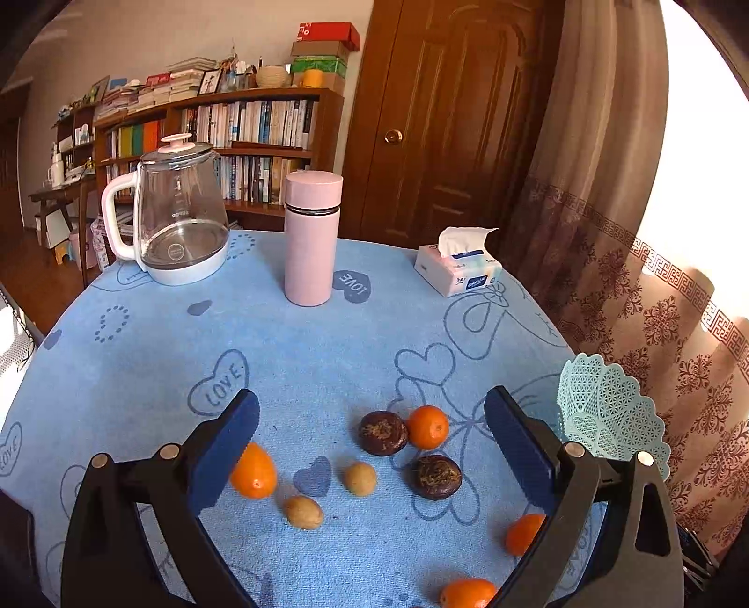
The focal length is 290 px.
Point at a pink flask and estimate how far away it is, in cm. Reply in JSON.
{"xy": [313, 193], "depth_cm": 27.3}
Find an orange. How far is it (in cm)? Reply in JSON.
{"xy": [253, 478], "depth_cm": 16.1}
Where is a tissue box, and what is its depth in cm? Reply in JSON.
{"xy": [458, 273], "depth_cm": 41.4}
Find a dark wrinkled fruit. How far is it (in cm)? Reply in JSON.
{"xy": [383, 433], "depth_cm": 21.9}
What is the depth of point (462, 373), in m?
0.312
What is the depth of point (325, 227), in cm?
30.5
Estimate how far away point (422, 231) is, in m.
1.299
